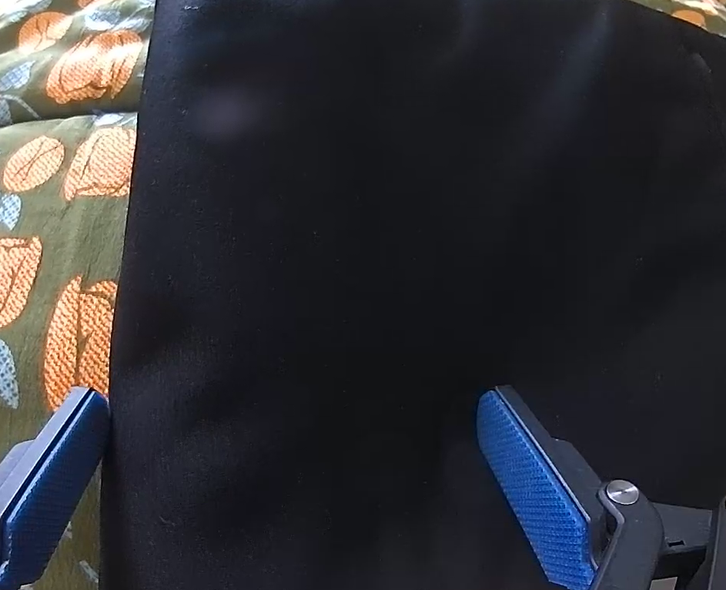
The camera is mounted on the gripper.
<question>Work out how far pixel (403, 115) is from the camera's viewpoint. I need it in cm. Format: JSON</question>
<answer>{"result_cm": 12.8}</answer>
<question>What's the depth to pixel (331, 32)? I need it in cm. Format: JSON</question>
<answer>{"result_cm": 12.7}</answer>
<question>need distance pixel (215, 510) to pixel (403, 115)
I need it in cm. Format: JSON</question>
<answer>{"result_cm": 11.3}</answer>
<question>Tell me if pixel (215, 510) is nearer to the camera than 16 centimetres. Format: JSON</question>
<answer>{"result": true}</answer>
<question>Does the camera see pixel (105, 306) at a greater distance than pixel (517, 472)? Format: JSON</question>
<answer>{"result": true}</answer>
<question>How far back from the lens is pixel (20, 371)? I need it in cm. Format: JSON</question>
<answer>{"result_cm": 11.2}</answer>
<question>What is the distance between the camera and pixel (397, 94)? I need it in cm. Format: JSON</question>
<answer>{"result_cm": 12.9}</answer>
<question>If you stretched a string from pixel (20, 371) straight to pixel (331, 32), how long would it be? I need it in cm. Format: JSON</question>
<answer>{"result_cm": 13.8}</answer>
